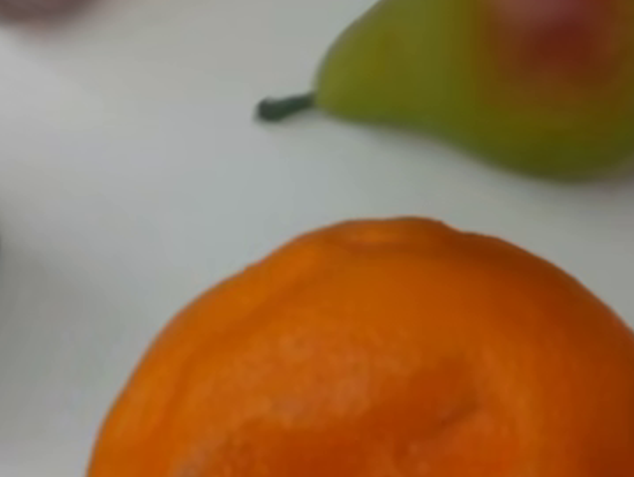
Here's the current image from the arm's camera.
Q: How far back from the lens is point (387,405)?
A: It's about 95 mm away.
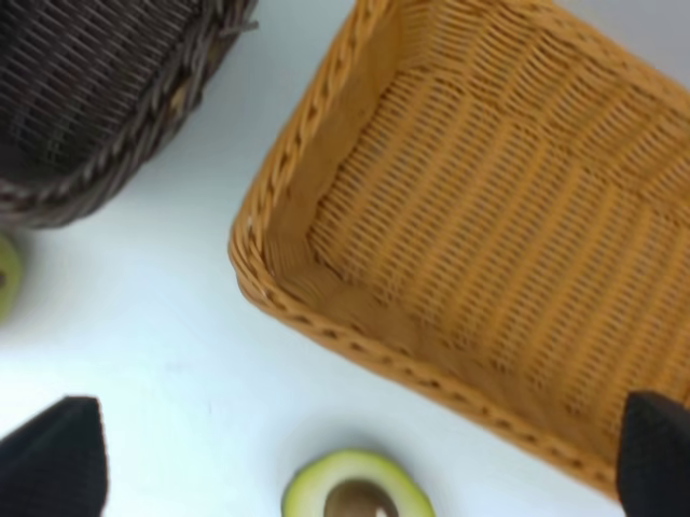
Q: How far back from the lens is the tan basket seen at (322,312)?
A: It's about 283 mm away.
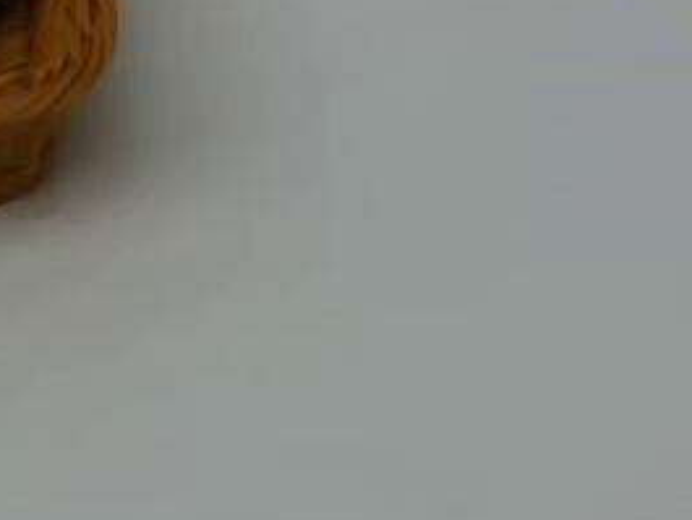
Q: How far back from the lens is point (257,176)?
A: It's about 553 mm away.
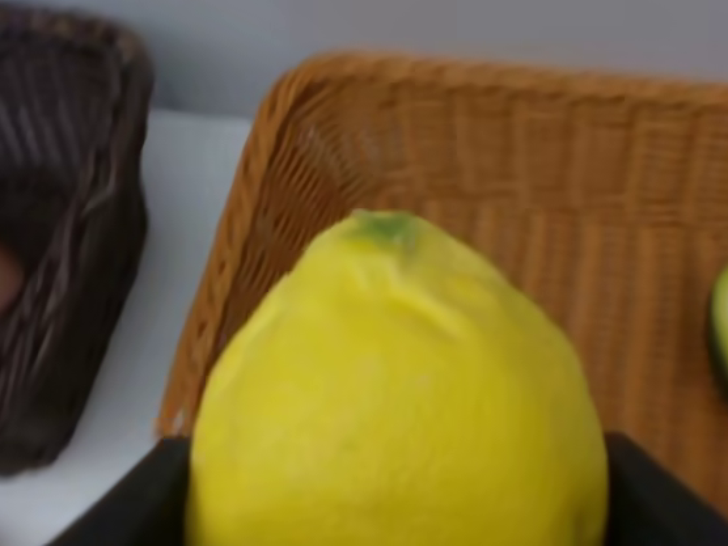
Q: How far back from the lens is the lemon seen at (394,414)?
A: It's about 85 mm away.
